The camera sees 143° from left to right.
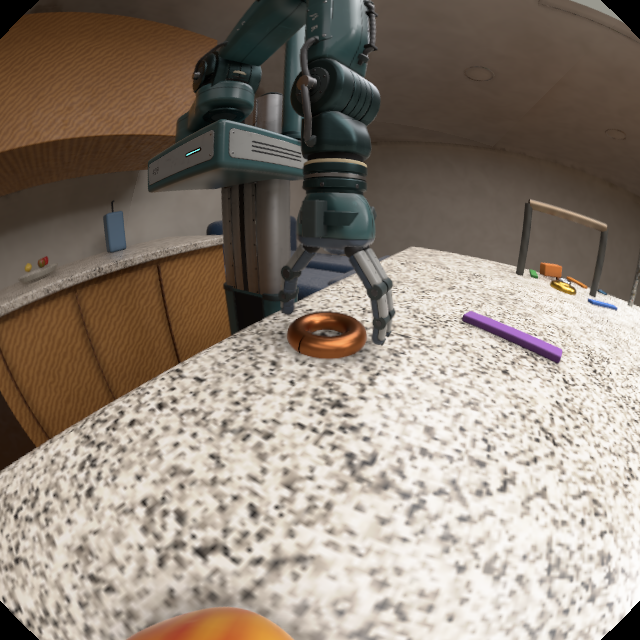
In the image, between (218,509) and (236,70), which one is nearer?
(218,509)

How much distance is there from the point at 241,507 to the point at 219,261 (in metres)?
1.700

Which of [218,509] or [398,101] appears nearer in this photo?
[218,509]

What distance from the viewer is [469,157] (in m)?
3.894

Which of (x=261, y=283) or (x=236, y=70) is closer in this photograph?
(x=236, y=70)

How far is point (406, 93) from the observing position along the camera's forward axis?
89.15 inches

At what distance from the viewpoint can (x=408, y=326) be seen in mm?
323

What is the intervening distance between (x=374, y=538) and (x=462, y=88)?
12.032 ft

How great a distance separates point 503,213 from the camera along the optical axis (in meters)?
3.973

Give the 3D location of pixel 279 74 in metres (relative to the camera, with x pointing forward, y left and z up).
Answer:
(1.946, 0.462, 2.803)

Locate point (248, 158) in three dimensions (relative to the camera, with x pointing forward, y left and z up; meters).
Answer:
(0.334, 0.111, 0.251)

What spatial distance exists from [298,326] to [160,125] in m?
1.515

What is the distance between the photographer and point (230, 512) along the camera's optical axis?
0.106 m

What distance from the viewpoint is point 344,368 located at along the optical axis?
0.238 metres

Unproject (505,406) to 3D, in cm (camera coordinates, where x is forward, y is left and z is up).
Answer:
(17.5, -16.3, -7.6)

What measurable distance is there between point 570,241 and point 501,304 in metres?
5.811

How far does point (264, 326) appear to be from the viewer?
1.047ft

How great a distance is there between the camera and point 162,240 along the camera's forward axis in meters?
1.723

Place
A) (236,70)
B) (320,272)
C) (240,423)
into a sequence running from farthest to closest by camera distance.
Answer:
(320,272) → (236,70) → (240,423)

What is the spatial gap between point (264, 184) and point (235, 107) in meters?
0.217

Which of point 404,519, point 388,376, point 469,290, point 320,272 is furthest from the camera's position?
point 320,272

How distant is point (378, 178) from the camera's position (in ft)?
16.727

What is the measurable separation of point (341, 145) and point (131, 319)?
143.2 centimetres
